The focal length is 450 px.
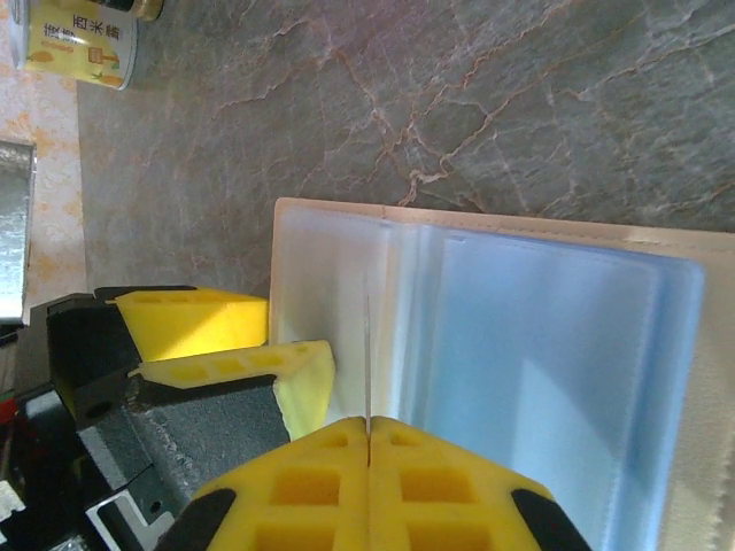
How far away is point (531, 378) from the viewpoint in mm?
111

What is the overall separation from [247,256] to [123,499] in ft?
0.411

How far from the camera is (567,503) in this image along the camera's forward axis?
10.7 cm

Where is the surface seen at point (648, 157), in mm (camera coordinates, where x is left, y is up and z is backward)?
(-59, 24, -95)

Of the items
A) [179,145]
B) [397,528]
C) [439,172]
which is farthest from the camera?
[179,145]

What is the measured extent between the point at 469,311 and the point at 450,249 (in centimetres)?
1.8

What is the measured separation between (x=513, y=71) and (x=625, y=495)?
104 mm

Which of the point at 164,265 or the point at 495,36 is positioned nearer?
the point at 495,36

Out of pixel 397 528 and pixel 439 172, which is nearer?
pixel 397 528

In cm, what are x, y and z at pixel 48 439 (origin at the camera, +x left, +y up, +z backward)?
(8.5, -4.4, -11.6)

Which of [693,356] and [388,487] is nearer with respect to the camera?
[388,487]

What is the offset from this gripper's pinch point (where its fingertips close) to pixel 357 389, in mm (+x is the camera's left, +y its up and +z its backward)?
(5, -6, -63)

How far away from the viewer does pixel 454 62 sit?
128 mm

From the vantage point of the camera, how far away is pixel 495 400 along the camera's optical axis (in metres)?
0.119

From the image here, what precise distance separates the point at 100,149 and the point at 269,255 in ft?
0.951

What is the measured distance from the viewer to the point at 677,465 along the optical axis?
0.094 m

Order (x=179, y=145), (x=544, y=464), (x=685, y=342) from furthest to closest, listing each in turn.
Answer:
(x=179, y=145) > (x=544, y=464) > (x=685, y=342)

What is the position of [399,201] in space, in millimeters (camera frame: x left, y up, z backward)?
(-9, 23, -146)

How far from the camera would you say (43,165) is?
505 mm

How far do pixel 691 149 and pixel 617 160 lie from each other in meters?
0.014

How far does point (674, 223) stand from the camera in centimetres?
9.2

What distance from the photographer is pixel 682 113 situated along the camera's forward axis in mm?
90

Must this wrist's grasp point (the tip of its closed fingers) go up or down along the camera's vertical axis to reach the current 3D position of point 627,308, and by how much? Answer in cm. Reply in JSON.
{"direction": "up", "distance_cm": 2.7}

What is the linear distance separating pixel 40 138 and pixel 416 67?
0.538 metres

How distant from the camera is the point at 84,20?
0.942 feet

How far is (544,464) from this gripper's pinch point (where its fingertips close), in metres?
0.047

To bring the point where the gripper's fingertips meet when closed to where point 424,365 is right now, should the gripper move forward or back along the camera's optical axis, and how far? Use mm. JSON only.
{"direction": "forward", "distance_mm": 42}
